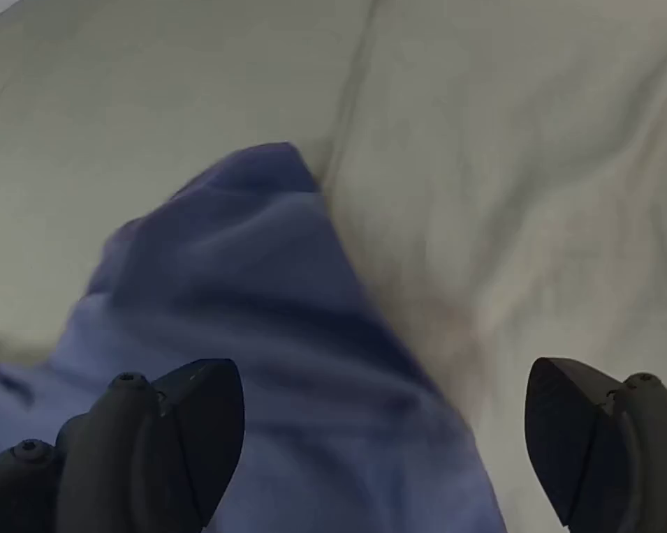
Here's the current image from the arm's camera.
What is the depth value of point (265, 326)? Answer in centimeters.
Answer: 18.5 centimeters
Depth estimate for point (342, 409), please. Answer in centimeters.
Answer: 15.5 centimeters
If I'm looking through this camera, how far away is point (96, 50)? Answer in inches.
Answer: 13.3 inches
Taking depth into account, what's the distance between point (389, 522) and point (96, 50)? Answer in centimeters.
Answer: 47.0 centimeters
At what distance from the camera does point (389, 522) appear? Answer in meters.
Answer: 0.135 meters
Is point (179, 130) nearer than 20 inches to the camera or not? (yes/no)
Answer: yes
